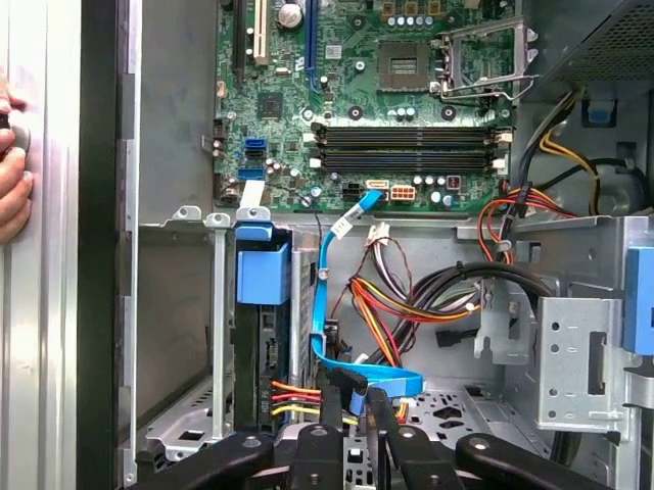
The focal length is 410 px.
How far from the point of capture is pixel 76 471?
0.192 metres

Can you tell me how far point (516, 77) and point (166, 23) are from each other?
0.250 meters

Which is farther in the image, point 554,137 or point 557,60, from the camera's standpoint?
point 554,137

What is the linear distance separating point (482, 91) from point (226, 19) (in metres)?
0.221

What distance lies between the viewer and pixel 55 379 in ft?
1.251

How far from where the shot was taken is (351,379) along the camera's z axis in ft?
0.545

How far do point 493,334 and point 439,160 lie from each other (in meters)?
0.137

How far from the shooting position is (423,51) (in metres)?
0.321

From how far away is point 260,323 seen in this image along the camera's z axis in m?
0.202

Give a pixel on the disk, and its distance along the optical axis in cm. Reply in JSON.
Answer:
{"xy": [261, 342], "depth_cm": 20.3}

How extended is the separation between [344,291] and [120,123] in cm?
20.7

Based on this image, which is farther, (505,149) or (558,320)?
(505,149)

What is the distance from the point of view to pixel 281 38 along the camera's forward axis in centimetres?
33.5

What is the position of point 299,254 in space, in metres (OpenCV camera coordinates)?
(-0.014, 0.002, 0.206)

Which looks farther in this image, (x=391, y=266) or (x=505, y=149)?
(x=391, y=266)

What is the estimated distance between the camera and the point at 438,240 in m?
0.335

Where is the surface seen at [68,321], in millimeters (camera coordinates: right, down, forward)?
(-245, 67, 379)

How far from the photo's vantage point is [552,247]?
244mm

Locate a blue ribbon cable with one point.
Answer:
[324,307]
